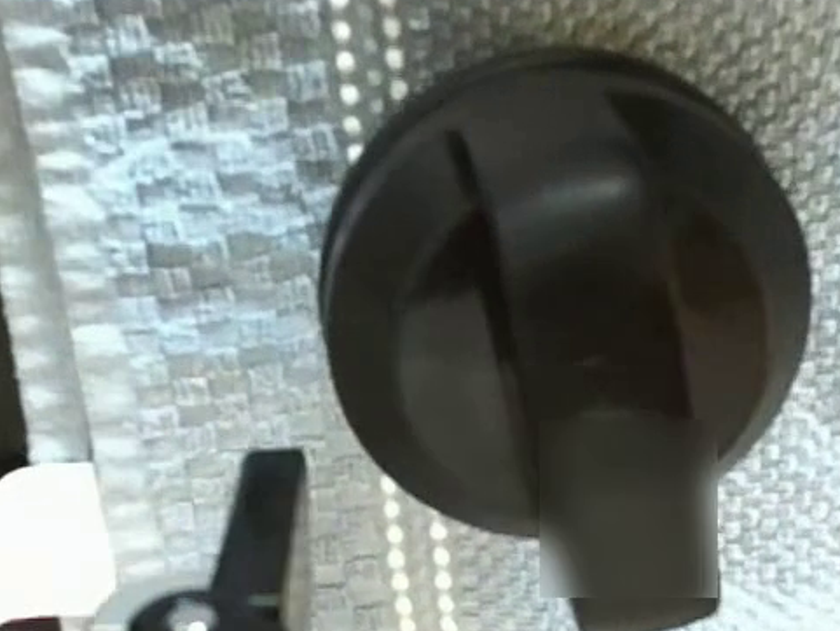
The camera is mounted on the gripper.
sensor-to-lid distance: 17.0 centimetres
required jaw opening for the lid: 7.6 centimetres
